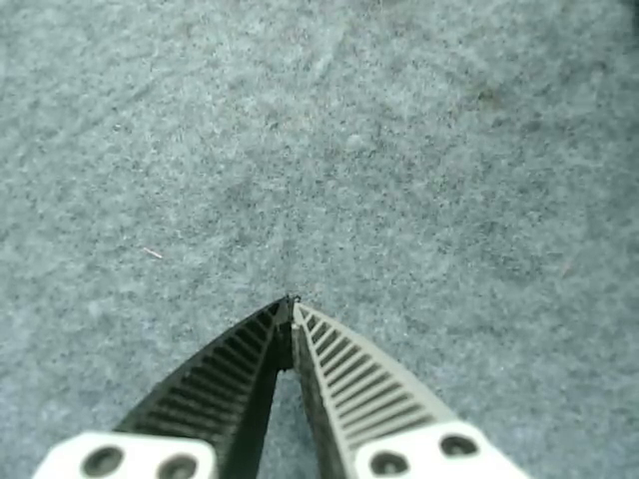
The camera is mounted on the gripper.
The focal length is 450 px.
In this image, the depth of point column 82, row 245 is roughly 6 inches.
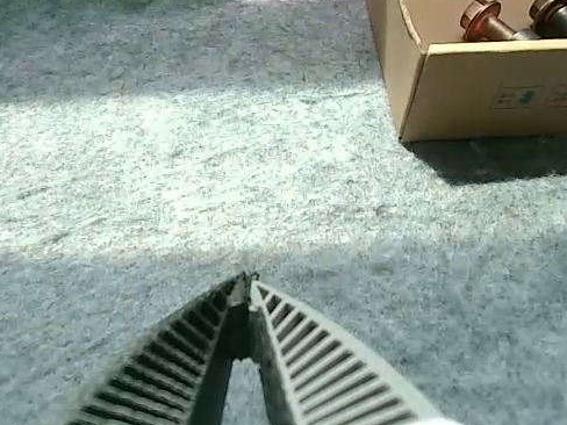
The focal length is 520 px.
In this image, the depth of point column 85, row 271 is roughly 8 inches.
